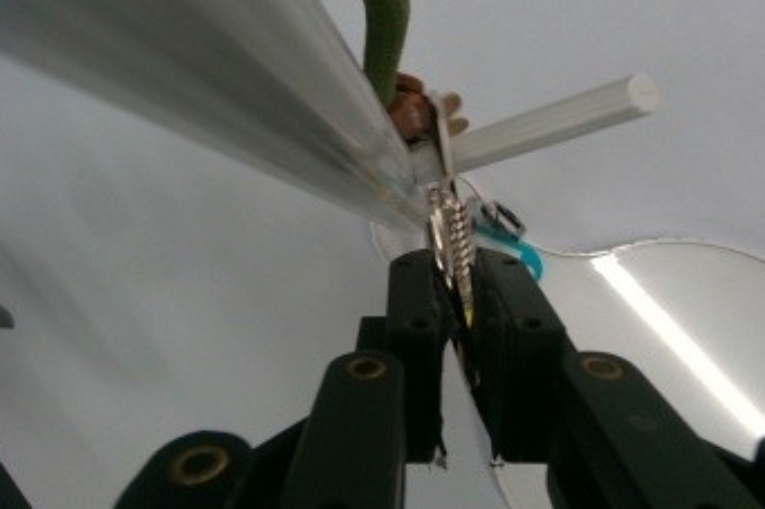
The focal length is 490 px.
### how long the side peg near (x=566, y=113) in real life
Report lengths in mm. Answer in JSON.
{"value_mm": 37}

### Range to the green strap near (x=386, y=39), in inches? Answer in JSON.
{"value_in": 3.3}

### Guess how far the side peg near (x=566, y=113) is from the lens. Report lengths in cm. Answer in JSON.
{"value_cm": 8.7}

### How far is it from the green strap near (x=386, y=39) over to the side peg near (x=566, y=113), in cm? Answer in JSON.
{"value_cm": 3.4}

